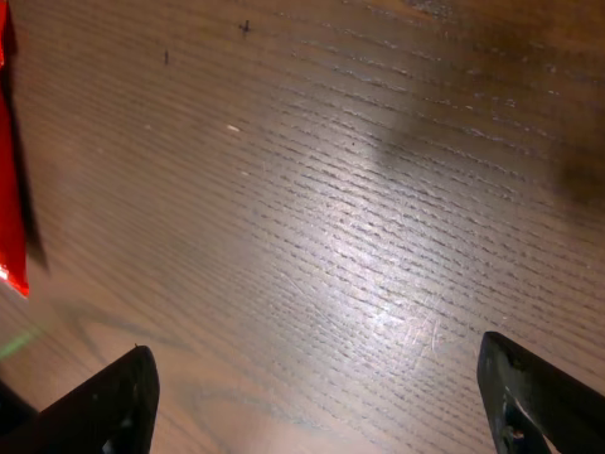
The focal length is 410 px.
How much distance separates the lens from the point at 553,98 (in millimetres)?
107

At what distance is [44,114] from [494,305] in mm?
219

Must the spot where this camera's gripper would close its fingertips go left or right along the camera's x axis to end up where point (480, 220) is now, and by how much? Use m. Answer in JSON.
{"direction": "right", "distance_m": 0.055}

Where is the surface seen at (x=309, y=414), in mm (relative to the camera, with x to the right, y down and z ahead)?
(3, 91, 198)

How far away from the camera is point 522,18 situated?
10.3 cm

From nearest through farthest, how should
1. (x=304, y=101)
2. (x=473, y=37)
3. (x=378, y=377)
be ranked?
(x=473, y=37), (x=304, y=101), (x=378, y=377)

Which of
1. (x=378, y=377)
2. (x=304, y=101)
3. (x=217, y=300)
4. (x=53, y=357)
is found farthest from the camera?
(x=53, y=357)

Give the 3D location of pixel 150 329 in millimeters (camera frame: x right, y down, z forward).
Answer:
(-86, 58, 231)

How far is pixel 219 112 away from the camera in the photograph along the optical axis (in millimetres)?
156

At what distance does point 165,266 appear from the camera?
0.205m

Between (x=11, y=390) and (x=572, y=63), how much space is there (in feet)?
1.524

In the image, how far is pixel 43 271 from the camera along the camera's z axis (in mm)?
262

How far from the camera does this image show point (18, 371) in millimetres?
344

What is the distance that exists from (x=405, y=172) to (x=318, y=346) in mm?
88

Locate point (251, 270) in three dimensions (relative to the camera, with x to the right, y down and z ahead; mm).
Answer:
(-22, 19, 179)

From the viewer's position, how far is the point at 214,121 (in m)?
0.158

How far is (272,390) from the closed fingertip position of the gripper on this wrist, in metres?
0.119

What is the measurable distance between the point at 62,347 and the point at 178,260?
0.160 m

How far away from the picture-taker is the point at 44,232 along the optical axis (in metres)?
0.243

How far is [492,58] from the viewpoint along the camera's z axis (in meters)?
0.109

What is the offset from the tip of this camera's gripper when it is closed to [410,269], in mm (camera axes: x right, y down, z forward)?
(37, -19, 50)

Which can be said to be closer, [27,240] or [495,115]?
[495,115]

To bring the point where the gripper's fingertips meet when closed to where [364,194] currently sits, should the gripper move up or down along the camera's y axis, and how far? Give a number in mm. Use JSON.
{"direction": "up", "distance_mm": 46}

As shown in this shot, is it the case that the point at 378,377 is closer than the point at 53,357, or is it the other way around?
the point at 378,377

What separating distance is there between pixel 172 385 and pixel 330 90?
0.198 meters

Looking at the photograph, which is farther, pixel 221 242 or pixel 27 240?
pixel 27 240

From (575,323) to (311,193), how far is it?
96 mm
